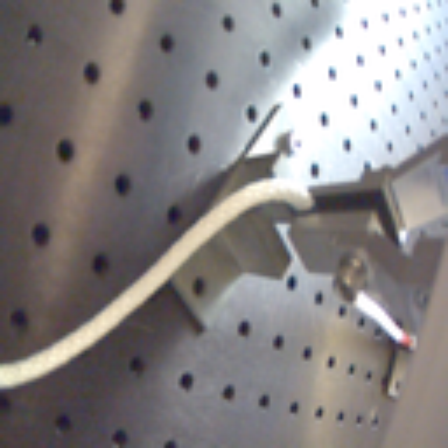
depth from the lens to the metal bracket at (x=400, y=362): 260 millimeters
